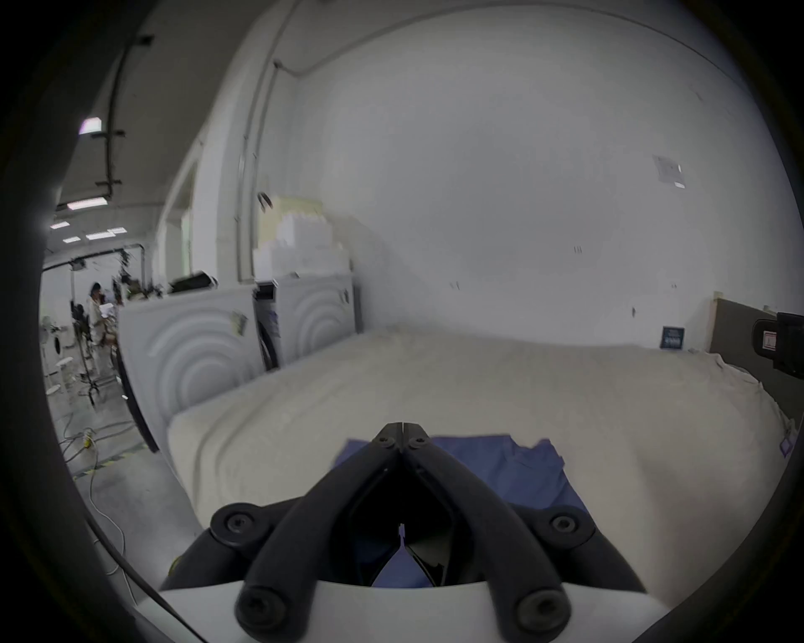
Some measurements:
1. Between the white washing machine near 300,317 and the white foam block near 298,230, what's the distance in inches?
Roughly 16.9 inches
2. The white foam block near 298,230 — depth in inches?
Roughly 41.0 inches
